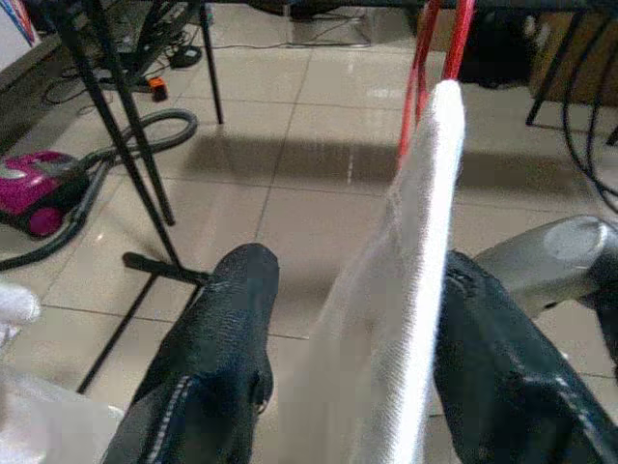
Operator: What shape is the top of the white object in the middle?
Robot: It narrows to a rounded tip.
Operator: The pink vacuum seen at 38,188 is how far from the camera? In mm, please. Digits only.
Robot: 1158
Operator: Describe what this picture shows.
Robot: A white, fabric-like object stands upright between two dark shapes that look like a seated person's legs, above a shiny floor with a vacuum cleaner, cables and thin metal legs around.
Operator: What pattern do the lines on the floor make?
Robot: a grid of square tiles
